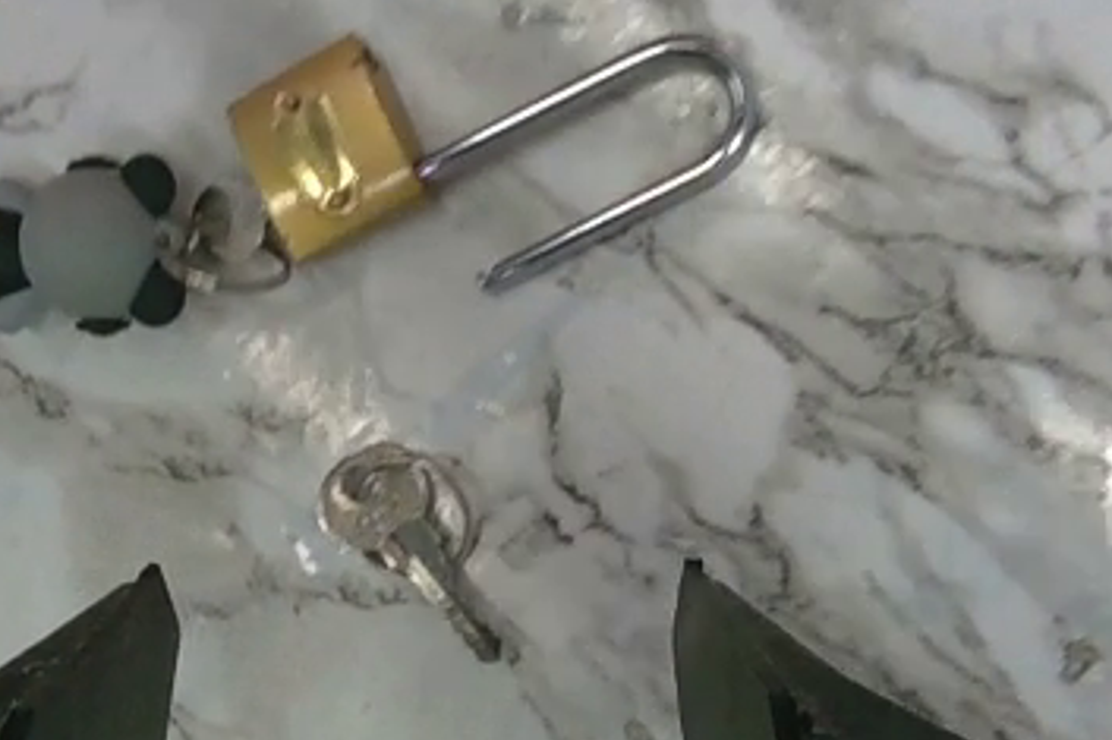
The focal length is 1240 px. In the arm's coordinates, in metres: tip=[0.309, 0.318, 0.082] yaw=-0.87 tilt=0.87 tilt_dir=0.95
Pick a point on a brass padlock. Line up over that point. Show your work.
Brass padlock: at (326, 136)
Going straight down, the gripper lands at: (542, 552)
Gap right in the image ≈ -0.033 m
Gap up in the image ≈ 0.070 m
Image right, in the arm's axes = (cos(yaw), sin(yaw)) = (cos(-0.87), sin(-0.87)) = (0.645, -0.764)
Image up, in the arm's axes = (-sin(yaw), cos(yaw)) = (0.764, 0.645)
Move = gap right × image right + gap up × image up = -0.033 × (0.645, -0.764) + 0.070 × (0.764, 0.645) = (0.032, 0.070) m
Target = tip + move = (0.309, 0.318) + (0.032, 0.070) = (0.341, 0.388) m
Length of the move = √(0.032² + 0.070²) = 0.077 m
Lined up already (within 0.02 m)? 0.077 ≥ 0.02, so no
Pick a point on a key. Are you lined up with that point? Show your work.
Key: at (395, 508)
Going straight down, the gripper lands at: (542, 552)
Gap right in the image ≈ -0.026 m
Gap up in the image ≈ 0.008 m
Image right, in the arm's axes = (cos(yaw), sin(yaw)) = (cos(-0.87), sin(-0.87)) = (0.645, -0.764)
Image up, in the arm's axes = (-sin(yaw), cos(yaw)) = (0.764, 0.645)
Move = gap right × image right + gap up × image up = -0.026 × (0.645, -0.764) + 0.008 × (0.764, 0.645) = (-0.011, 0.025) m
Target = tip + move = (0.309, 0.318) + (-0.011, 0.025) = (0.298, 0.343) m
Length of the move = √((-0.011)² + 0.025²) = 0.027 m
Lined up (within 0.02 m)? 0.027 ≥ 0.02, so no
